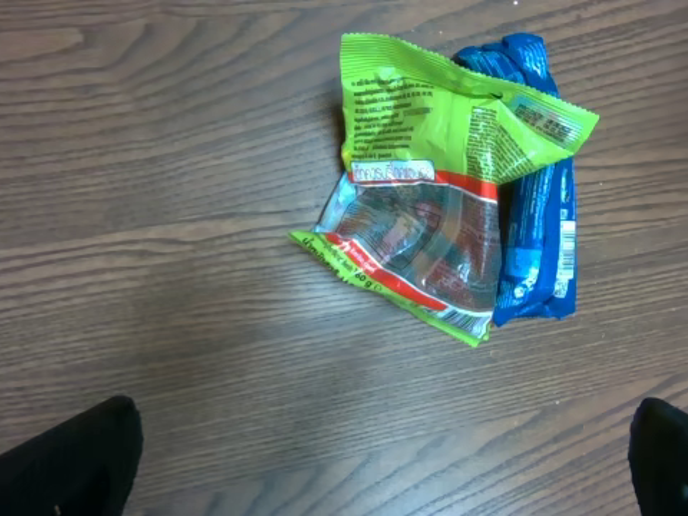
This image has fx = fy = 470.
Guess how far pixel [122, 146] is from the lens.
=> 283 millimeters.
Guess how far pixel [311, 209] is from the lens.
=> 293 millimeters.
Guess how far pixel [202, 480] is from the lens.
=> 281 millimeters.
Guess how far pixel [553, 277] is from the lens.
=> 274 millimeters.
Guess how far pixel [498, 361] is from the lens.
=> 302 millimeters.
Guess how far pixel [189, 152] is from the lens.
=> 287 millimeters.
